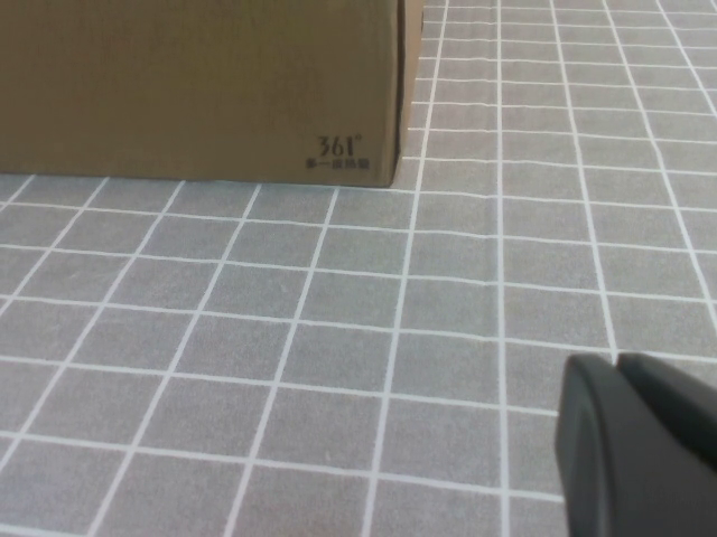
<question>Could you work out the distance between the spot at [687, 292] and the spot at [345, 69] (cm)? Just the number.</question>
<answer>20</answer>
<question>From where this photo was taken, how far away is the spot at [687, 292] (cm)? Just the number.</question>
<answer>33</answer>
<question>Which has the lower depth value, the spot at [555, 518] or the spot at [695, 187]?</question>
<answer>spot at [555, 518]</answer>
